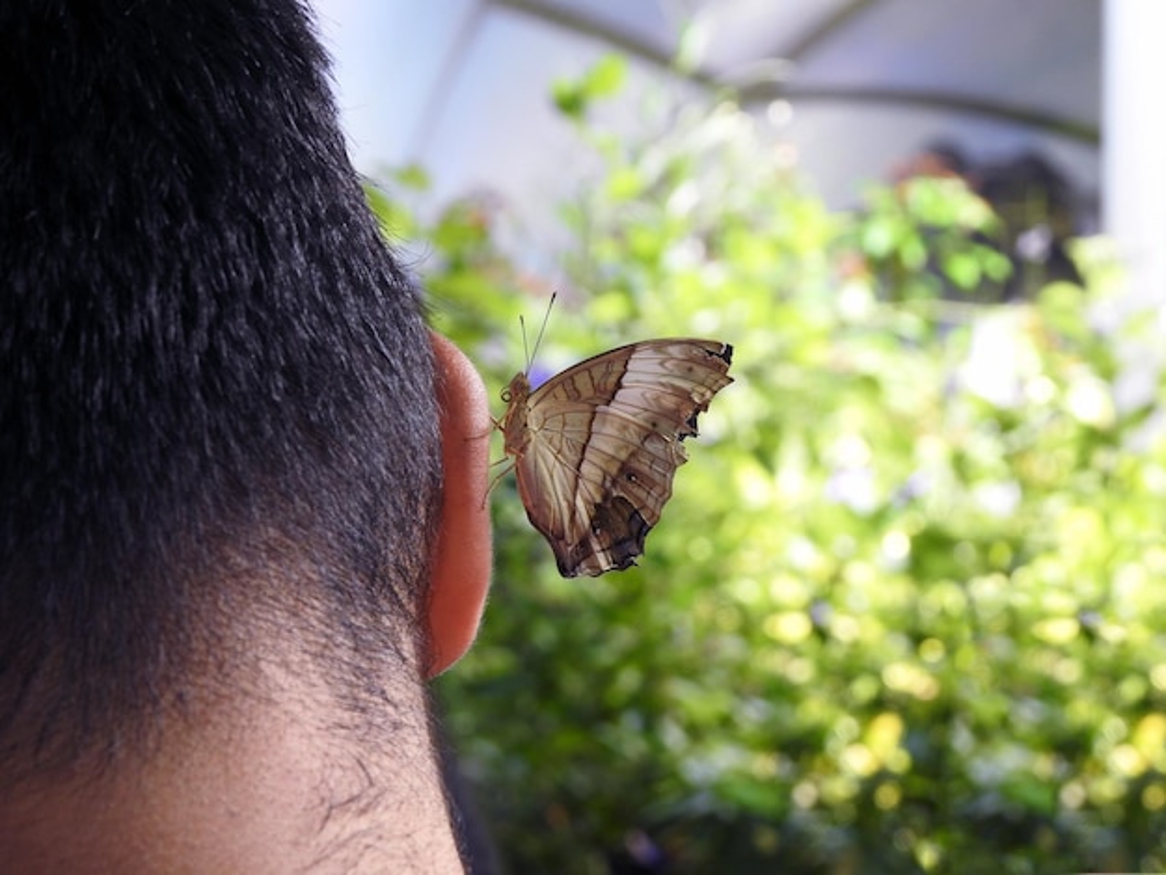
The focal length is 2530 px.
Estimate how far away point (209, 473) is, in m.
0.41
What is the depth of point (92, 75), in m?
0.43
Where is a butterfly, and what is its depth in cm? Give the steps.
Location: (608, 445)
Endpoints: (544, 537), (680, 339)
Apparent size = √((680 − 544)² + (537 − 339)²) = 240 px
Real size ≈ 4.5 cm
Distance from the camera = focal length × real size / apparent size = 2530 × 4.5 / 240 = 47.4 cm
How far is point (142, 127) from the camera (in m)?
0.43
